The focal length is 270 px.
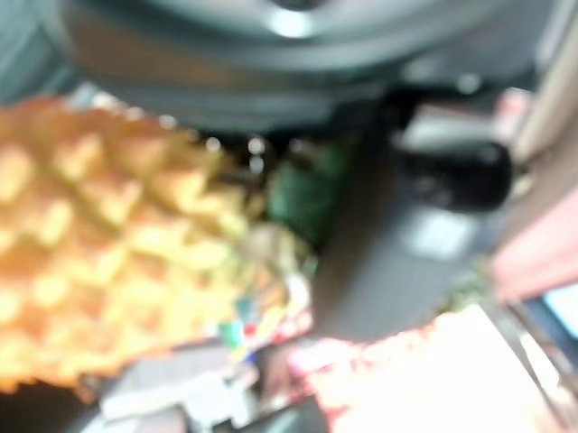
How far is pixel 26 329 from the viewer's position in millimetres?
77

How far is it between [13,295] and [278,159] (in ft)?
0.26

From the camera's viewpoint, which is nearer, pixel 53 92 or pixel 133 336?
pixel 133 336

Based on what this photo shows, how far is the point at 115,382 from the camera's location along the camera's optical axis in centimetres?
13.7

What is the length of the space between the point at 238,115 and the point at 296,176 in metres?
0.02

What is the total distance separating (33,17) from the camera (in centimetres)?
19.1

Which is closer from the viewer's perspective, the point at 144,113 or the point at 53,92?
the point at 144,113

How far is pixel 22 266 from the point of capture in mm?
73

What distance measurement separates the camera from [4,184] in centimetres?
7.3

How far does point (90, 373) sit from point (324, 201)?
0.400 ft

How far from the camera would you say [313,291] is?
0.08m

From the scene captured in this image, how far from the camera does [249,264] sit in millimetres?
85

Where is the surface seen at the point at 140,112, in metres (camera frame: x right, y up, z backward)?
(-0.040, 0.029, -0.068)

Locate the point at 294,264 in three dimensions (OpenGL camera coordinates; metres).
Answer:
(-0.002, -0.011, -0.082)

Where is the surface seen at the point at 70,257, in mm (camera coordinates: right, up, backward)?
(-64, -8, -75)

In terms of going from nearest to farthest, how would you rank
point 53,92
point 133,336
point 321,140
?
1. point 321,140
2. point 133,336
3. point 53,92

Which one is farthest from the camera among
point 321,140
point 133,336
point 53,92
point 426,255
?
point 53,92

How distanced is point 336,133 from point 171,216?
5.5 centimetres

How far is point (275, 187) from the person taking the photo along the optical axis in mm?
72

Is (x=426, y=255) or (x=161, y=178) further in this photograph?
(x=161, y=178)

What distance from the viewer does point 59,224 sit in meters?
0.07

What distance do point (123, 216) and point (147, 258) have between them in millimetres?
14

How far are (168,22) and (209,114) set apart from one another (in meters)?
0.02
